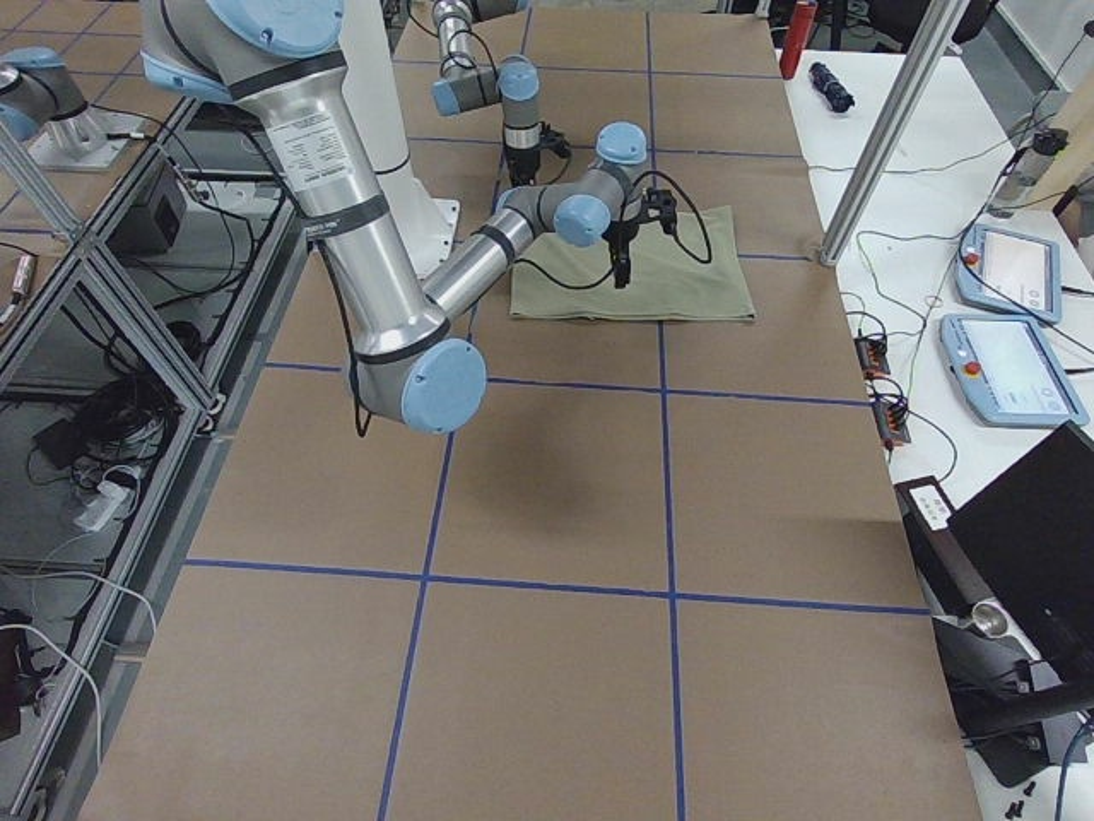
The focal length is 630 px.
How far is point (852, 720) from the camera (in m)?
0.903
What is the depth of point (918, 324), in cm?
146.8
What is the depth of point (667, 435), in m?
1.181
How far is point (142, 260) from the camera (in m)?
2.454
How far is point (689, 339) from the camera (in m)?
1.315
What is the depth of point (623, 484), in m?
1.121
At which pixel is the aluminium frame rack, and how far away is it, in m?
(123, 389), 2.060 m
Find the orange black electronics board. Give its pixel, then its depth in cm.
(891, 413), 128.1 cm
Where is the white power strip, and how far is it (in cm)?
(108, 496), 184.6 cm
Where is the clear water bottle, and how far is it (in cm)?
(1031, 163), 161.2 cm
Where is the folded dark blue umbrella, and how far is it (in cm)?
(823, 79), 203.5 cm
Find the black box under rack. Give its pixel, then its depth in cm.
(149, 226), 240.4 cm
